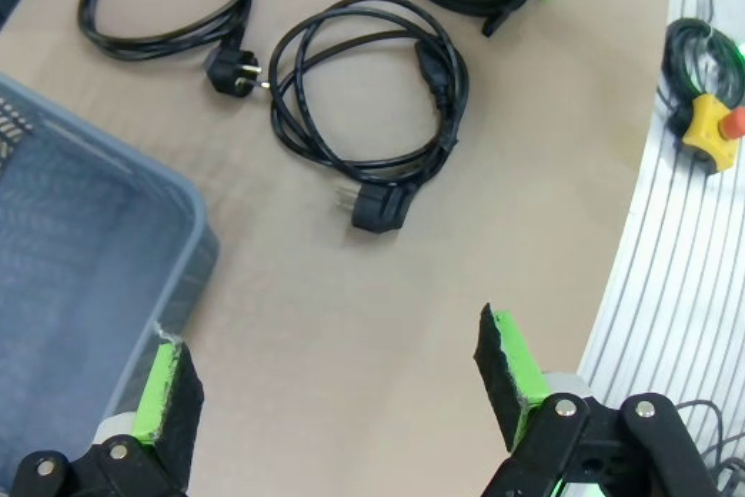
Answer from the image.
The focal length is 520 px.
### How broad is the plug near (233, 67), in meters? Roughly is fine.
Looks like 0.04 m.

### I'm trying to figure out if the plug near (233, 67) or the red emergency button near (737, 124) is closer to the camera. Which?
The plug is closest.

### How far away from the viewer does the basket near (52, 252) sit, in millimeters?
The basket near (52, 252) sits about 365 mm away.

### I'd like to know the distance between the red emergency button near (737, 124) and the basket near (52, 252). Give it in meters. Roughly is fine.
Estimated: 0.74 m.

